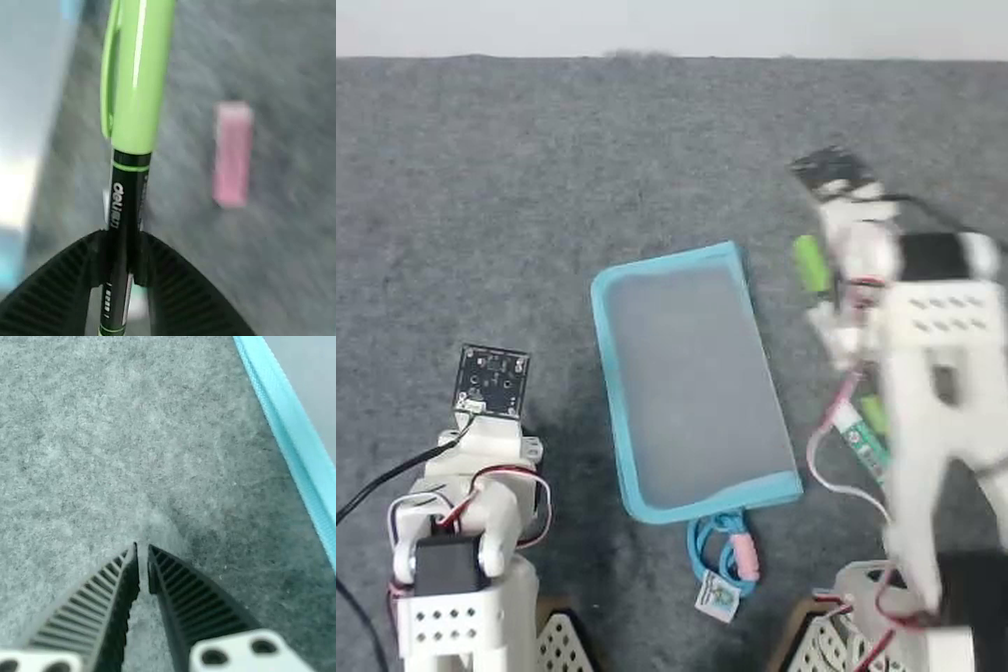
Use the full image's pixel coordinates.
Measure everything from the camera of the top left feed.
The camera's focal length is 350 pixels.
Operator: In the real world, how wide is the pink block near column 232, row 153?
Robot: 2.2 cm.
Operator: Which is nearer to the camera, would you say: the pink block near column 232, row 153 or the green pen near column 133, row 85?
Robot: The green pen.
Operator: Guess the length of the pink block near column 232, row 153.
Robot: 6.5 cm.
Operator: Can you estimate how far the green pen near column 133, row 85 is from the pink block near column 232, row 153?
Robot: 12.7 cm.
